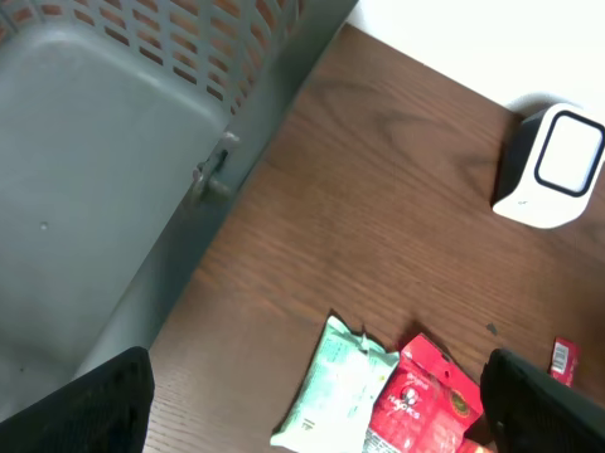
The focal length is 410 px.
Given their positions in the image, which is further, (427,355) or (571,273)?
(571,273)

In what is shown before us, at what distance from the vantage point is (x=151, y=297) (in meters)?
0.142

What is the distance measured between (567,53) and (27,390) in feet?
1.983

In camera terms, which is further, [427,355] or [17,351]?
[427,355]

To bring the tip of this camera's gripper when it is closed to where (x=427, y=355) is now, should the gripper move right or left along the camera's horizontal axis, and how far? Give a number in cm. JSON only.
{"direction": "right", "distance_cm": 12.7}

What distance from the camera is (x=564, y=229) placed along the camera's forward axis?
0.509 metres

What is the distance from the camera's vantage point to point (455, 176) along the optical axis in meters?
0.490

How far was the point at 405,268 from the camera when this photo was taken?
1.494 feet

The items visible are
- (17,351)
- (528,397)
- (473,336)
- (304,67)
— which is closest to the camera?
(528,397)

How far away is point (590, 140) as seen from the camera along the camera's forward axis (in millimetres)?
438

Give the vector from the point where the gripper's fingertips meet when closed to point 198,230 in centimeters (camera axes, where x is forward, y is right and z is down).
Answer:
(5.2, -3.9, -3.2)

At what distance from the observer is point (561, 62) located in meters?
0.433

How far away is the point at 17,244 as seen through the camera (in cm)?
35.9

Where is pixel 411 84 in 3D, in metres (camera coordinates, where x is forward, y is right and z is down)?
(0.502, 0.135, -0.175)

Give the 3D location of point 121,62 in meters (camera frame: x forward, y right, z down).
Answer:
(0.402, -0.176, -0.160)

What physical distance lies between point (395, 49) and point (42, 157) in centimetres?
40.7

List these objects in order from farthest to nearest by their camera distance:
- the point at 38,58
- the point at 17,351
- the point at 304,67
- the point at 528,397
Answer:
1. the point at 38,58
2. the point at 17,351
3. the point at 304,67
4. the point at 528,397

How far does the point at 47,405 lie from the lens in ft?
0.221

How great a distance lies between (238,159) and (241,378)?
0.303 metres

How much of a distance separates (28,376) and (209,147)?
25.5 centimetres

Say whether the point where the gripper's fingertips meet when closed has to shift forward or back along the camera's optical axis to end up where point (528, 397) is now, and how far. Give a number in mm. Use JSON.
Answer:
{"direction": "back", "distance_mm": 20}

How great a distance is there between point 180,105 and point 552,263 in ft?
1.546

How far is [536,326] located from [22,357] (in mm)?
529

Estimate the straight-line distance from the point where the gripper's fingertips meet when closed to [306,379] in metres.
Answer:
0.338

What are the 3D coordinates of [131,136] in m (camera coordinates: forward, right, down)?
(0.397, -0.164, -0.086)

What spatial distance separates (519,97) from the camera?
0.502 m

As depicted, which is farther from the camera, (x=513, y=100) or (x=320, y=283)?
(x=513, y=100)
